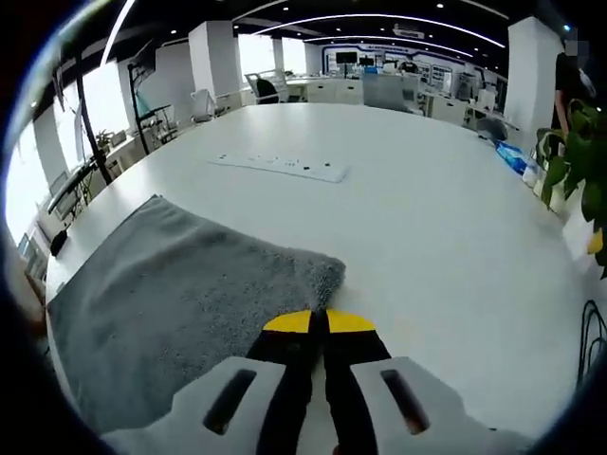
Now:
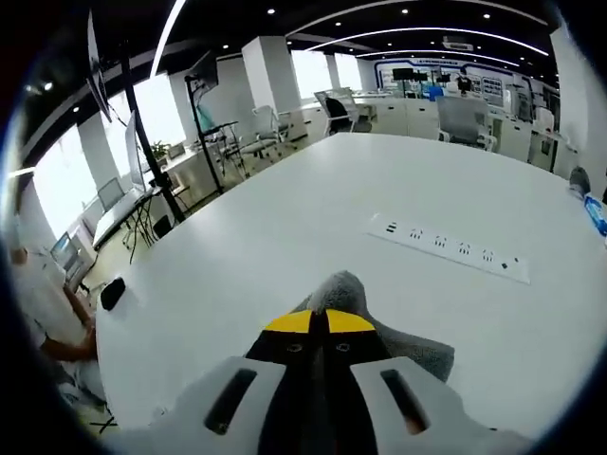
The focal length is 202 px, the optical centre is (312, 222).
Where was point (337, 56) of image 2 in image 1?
[284, 40]
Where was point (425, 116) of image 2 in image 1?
[353, 94]
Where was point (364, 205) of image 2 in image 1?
[218, 147]
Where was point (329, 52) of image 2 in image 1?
[276, 36]
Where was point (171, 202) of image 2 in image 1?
[105, 174]
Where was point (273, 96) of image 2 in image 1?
[213, 80]
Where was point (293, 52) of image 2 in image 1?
[240, 36]
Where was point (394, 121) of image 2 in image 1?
[323, 100]
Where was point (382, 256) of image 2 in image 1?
[206, 172]
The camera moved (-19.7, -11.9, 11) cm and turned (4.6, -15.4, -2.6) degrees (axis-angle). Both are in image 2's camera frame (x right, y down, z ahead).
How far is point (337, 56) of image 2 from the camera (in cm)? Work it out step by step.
Match in image 1: (284, 40)
Lens distortion: too large to triangulate
Estimated depth ≈ 471.0 cm
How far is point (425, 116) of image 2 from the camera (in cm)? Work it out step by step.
Match in image 1: (353, 94)
Lens distortion: too large to triangulate
Estimated depth ≈ 178.4 cm
